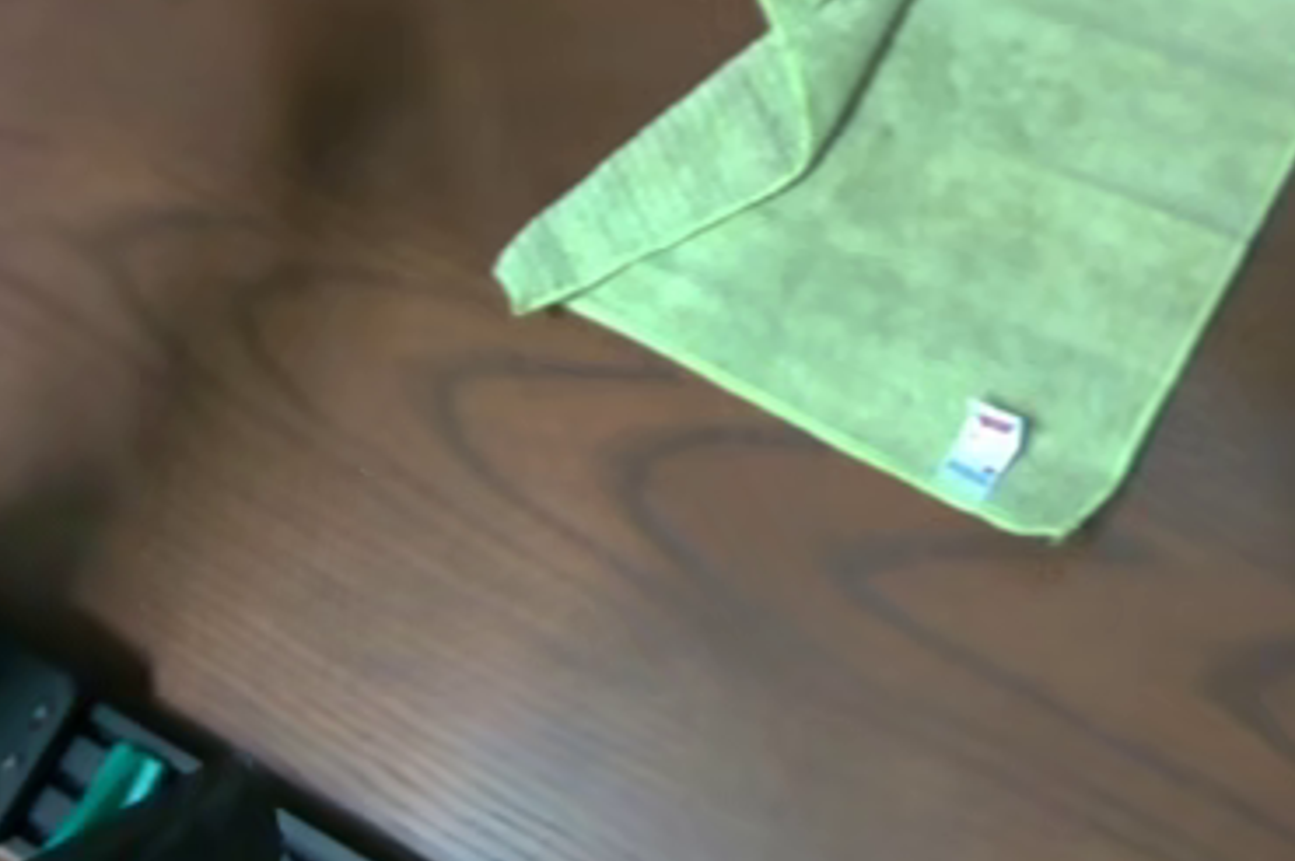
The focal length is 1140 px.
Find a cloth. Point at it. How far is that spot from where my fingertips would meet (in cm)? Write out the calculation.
Where the fingertips would meet: pixel (798, 842), depth: about 9.5 cm
Cloth: pixel (925, 222), depth: about 46.1 cm
Forward = object depth - fingertip depth = 46.1 - 9.5 = 36.6 cm
Right of the fingertips: about 5.1 cm
Down from the fingertips: about -11.7 cm
Total distance = sqrt(forward^2 + right^2 + down^2) = sqrt(36.6^2 + 5.1^2 + (-11.7)^2) = 38.8 cm
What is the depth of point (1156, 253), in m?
0.438
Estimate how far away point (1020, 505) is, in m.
0.412
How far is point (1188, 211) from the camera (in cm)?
44.2
